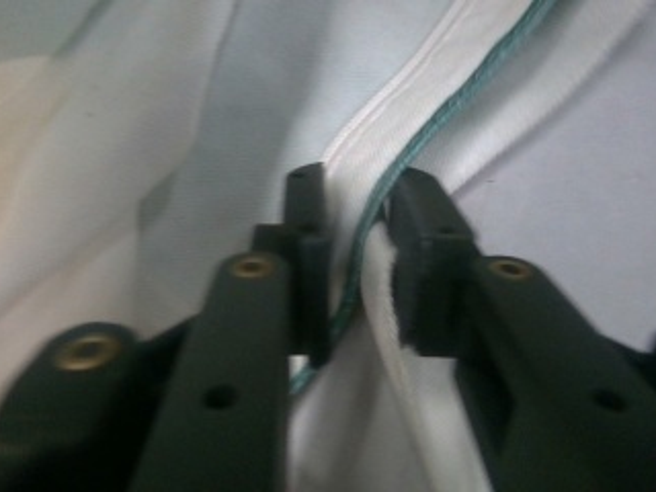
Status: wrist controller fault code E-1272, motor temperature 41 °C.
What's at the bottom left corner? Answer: Part of the black gripper
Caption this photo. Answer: Black gripper pinching white fabric with teal trim
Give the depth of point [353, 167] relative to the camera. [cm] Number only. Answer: 10.7
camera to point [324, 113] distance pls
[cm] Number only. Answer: 11.7
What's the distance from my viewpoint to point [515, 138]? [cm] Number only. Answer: 10.8
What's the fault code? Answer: The fault code is E-1272.
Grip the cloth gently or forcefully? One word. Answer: Gently
